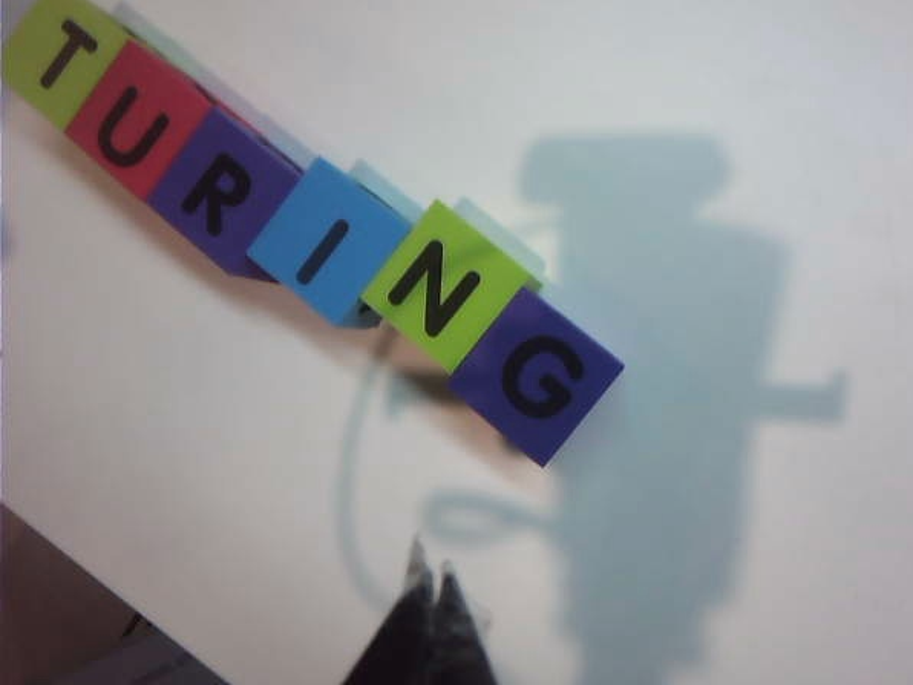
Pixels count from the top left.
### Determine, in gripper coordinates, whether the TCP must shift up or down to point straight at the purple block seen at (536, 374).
down

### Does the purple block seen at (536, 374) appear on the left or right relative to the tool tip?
right

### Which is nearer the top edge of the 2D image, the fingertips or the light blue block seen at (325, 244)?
the light blue block seen at (325, 244)

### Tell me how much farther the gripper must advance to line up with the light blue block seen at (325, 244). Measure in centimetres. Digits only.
19.2

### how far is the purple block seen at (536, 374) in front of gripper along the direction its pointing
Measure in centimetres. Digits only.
15.3

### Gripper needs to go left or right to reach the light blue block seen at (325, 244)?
left

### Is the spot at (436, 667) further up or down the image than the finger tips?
down

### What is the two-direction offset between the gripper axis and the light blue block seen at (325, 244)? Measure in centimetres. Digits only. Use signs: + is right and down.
(-6.5, 4.1)

